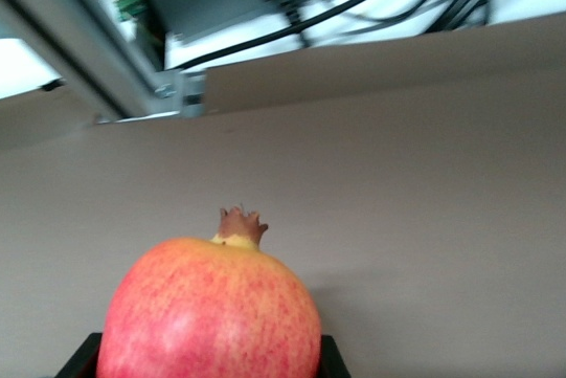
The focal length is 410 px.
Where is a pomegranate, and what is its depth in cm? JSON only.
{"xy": [209, 352], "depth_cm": 10.6}
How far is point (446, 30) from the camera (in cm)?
28.1
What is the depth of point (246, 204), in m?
0.27
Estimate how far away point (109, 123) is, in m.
0.32
